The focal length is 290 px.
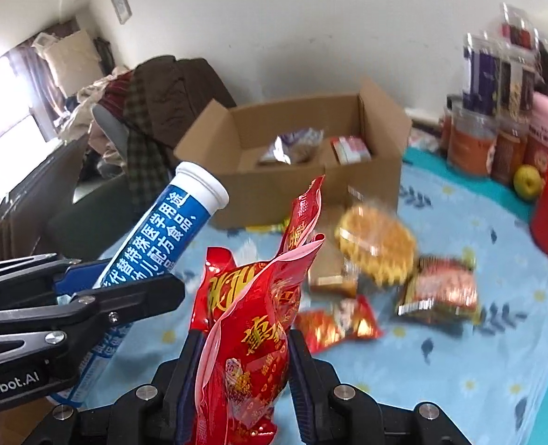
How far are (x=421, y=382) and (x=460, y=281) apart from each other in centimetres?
9.0

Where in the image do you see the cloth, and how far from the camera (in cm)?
[454,385], 17.1 cm

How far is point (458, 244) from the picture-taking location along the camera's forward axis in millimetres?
287

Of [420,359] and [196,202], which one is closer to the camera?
[196,202]

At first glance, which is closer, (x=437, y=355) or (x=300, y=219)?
(x=300, y=219)

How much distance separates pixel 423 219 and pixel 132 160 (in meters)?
0.788

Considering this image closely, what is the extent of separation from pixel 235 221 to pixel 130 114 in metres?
0.651

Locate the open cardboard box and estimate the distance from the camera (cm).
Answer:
(297, 176), 30.5 cm

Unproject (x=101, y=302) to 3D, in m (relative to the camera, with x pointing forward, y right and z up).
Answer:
(0.094, -0.067, -0.030)

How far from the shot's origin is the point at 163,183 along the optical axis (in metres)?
0.855

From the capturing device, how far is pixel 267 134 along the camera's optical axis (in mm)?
523

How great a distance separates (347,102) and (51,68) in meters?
3.091

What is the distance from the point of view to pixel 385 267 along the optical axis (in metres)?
0.236

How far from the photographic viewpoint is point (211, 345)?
9.0 cm

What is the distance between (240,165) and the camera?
0.502m

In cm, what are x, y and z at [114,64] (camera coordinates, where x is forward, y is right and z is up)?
(226.0, -152.9, 167.4)

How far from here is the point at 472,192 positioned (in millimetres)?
354

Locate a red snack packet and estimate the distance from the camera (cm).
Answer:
(247, 338), 9.4 cm

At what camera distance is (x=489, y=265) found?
0.254 m

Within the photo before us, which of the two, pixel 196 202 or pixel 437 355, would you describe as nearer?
pixel 196 202
